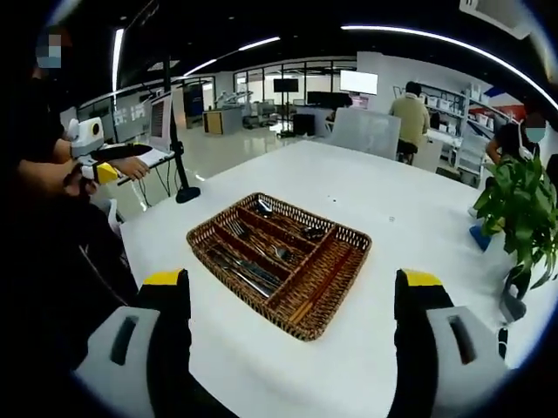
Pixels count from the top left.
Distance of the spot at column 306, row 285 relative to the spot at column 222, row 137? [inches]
My estimate is 202.6 in.
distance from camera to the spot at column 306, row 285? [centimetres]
32.6 cm from the camera.
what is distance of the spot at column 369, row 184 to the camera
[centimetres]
Depth: 69.2 cm.
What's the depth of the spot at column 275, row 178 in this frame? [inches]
29.0 in.
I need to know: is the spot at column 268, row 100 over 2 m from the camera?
Yes.
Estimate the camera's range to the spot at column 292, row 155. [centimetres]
It's 96.3 cm away.
